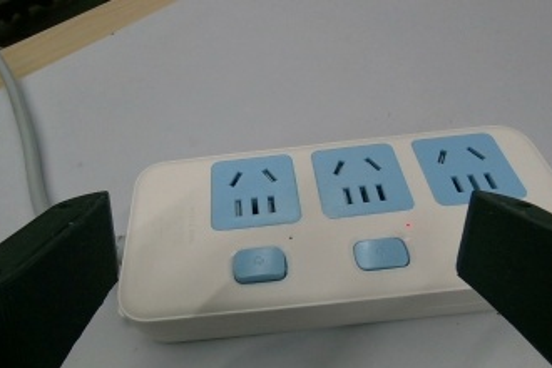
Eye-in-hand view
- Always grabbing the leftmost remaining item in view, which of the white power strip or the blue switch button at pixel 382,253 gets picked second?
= the blue switch button
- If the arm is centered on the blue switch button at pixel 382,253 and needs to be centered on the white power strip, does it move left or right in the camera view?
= left
